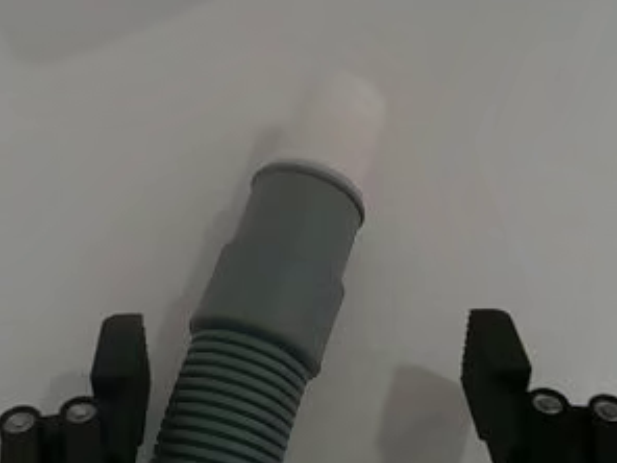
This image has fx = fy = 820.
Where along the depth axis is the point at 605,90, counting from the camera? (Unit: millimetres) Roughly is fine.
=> Approximately 214 mm.
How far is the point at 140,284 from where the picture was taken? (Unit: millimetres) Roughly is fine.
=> The point at 140,284 sits about 184 mm away.
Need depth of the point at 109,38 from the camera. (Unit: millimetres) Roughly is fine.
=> 211 mm.
